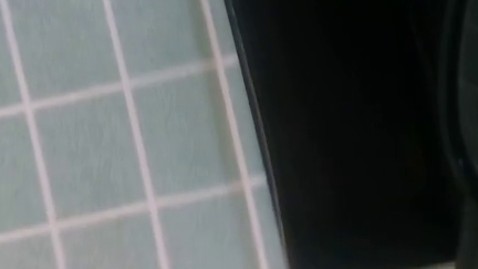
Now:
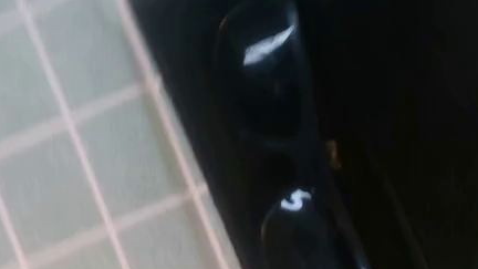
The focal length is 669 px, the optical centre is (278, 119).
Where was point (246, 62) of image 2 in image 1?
moved
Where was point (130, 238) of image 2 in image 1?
[144, 99]
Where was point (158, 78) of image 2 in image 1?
out of view
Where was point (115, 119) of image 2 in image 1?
out of view
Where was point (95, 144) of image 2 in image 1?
out of view
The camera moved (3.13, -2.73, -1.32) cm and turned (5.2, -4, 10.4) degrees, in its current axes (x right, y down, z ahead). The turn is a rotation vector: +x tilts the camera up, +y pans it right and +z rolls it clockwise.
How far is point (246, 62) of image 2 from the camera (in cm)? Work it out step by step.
Match in image 1: it moved, so can't triangulate
Depth by eye ≈ 27.0 cm
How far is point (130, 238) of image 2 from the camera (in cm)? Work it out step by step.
Match in image 1: (144, 99)
Lens distortion: small
Corrected for the turn = (144, 99) rotated by (-5.2, 4, -10.4) degrees = (196, 179)
Shift in x = 196 - 130 = 66 px
Pixels from centre = 196 - 278 = -82 px
Depth = (focal length * move right - pixels from centre * move ahead) / shift = (669 * 3.13 - (-82) * (-1.32)) / 66 = (2093.97 - 108.24) / 66 = 1985.73 / 66 = 30.1 cm
